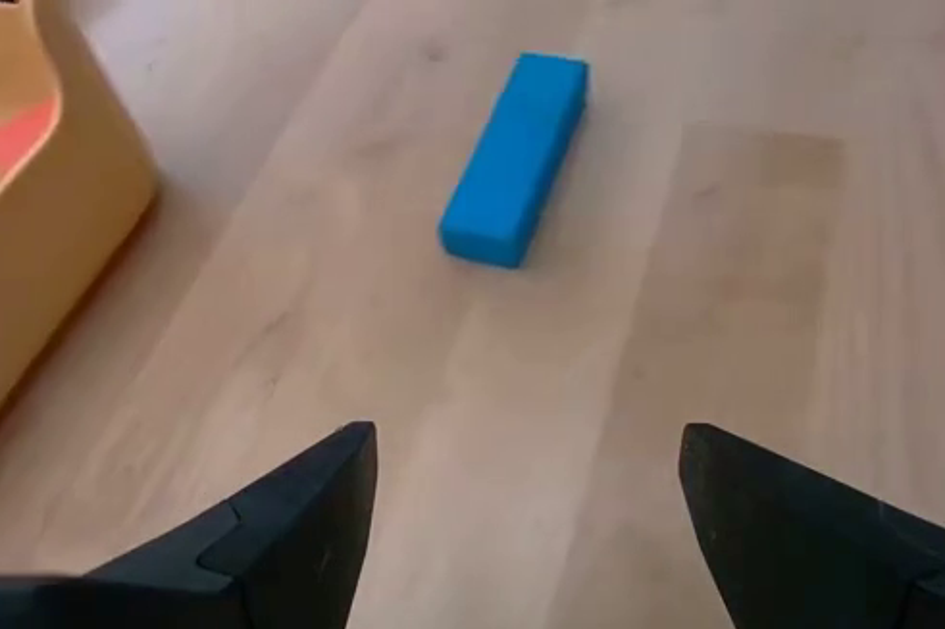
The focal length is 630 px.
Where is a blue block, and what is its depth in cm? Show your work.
Location: (489, 222)
Opposite edges: (480, 142), (554, 173)
Size in pixels = sqrt((554 - 480)^2 + (173 - 142)^2) = 80 px
Real size ≈ 2.5 cm
Depth = focal length * real size / size in pixels = 630 * 2.5 / 80 = 19.7 cm
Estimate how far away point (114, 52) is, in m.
0.27
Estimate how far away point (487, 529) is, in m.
0.16
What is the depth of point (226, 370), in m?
0.19
